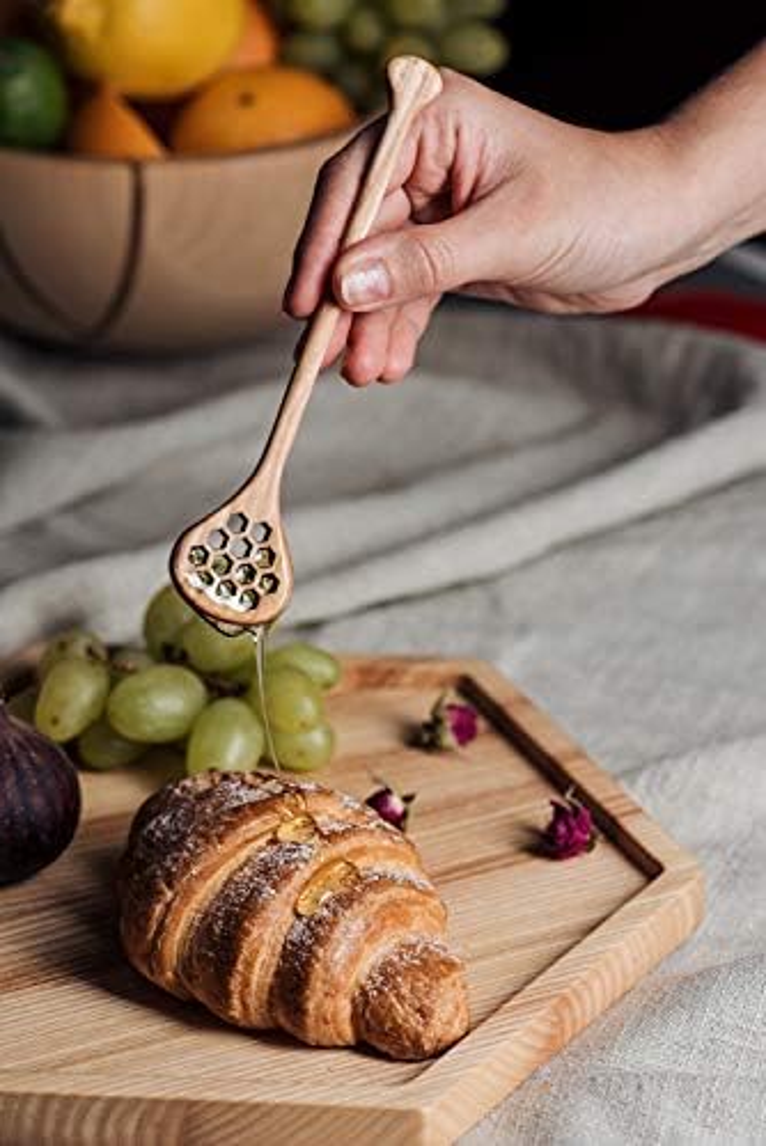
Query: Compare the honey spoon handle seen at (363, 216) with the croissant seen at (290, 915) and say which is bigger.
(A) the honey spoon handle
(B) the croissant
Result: (A)
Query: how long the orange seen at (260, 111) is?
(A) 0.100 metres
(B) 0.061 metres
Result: (B)
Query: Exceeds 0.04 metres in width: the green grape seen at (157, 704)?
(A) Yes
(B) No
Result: (B)
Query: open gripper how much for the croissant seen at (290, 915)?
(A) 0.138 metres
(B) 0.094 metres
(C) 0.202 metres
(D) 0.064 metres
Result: (D)
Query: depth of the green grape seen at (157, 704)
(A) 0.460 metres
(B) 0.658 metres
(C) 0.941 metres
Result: (C)
